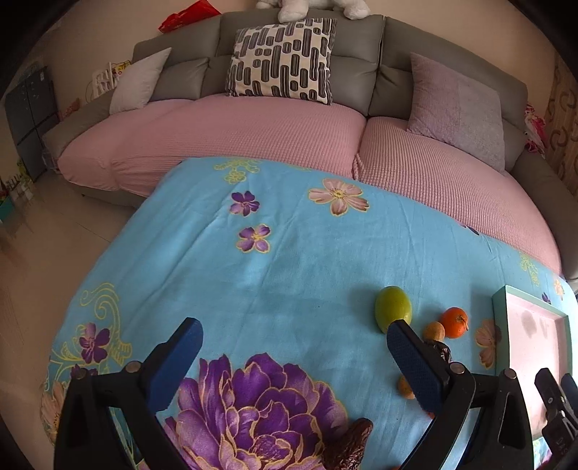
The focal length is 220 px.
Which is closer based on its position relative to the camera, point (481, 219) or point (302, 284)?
point (302, 284)

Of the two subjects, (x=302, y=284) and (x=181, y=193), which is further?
(x=181, y=193)

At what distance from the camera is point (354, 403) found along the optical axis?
16.0cm

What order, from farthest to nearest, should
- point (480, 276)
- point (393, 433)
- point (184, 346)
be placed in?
1. point (480, 276)
2. point (393, 433)
3. point (184, 346)

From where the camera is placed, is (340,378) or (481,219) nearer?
(340,378)

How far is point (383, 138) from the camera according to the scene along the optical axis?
0.51 metres

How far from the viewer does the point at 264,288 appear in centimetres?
22.4

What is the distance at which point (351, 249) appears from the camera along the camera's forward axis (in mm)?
259

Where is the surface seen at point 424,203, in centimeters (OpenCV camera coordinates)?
(25.5, -9.9, 36.7)

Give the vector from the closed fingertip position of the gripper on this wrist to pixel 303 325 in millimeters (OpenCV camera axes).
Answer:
(10, 32, 73)

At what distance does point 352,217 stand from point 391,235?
5.9 cm

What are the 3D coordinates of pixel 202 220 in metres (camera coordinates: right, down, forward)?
(-0.118, -0.045, 0.270)

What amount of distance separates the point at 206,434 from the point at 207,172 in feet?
1.18

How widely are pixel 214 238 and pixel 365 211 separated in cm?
20.6

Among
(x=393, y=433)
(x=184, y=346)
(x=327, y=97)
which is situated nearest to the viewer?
(x=184, y=346)

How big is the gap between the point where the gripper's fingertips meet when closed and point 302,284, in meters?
0.10

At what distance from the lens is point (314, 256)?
0.818 feet

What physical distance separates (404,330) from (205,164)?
15.25 inches

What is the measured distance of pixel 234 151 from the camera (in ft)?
1.39

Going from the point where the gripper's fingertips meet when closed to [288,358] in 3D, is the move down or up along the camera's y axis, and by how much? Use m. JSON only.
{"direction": "down", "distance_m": 0.058}

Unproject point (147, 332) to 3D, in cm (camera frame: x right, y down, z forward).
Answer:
(-14.6, 7.7, 17.8)

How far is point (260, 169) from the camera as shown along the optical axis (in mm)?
340

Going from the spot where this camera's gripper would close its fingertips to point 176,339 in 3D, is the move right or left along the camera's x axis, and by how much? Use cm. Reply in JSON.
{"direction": "left", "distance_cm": 5.0}

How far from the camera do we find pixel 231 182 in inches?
12.43

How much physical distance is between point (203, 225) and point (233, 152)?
0.24 metres

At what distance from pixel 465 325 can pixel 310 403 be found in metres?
0.18

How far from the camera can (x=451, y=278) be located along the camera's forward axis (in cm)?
24.2
